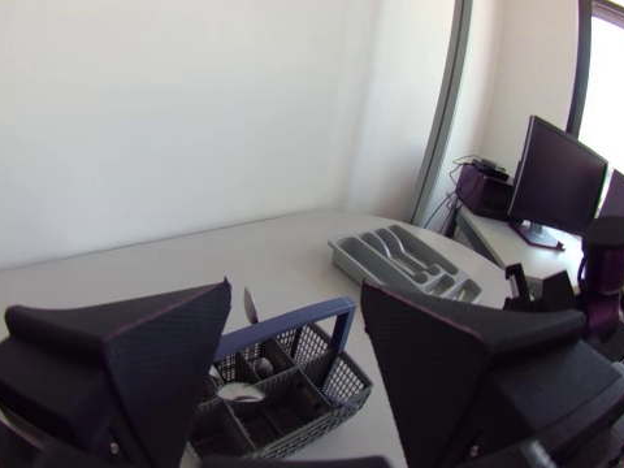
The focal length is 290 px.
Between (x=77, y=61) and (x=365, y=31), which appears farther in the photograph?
(x=365, y=31)

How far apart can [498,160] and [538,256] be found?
3.674 ft

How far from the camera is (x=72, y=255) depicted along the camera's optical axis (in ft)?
1.77

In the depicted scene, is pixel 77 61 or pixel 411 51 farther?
pixel 411 51

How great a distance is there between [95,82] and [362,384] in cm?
70.1

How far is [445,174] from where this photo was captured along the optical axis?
153.9cm

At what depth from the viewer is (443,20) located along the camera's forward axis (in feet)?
3.27

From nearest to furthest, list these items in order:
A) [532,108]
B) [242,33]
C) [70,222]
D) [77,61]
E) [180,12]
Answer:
[77,61], [180,12], [70,222], [242,33], [532,108]

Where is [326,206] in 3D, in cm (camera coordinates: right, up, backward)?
(5.4, 10.1, -106.4)

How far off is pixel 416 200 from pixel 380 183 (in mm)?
229

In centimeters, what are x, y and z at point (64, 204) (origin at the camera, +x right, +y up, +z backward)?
(-54.8, 5.4, -48.3)

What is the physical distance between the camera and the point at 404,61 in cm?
97.0

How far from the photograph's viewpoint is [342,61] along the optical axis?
0.79 meters

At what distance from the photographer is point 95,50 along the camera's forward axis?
14.94 inches

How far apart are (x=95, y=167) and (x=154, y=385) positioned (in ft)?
2.14

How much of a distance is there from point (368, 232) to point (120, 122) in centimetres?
67.9

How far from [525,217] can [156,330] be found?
142.8 centimetres

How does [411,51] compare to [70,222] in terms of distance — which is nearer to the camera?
[70,222]

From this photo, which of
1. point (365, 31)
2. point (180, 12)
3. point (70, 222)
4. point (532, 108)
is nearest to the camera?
point (180, 12)

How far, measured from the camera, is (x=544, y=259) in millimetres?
1000

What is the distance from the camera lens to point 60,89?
368 mm

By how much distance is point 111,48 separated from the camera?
40.0cm

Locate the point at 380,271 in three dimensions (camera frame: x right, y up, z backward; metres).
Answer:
(0.168, -0.092, -0.710)
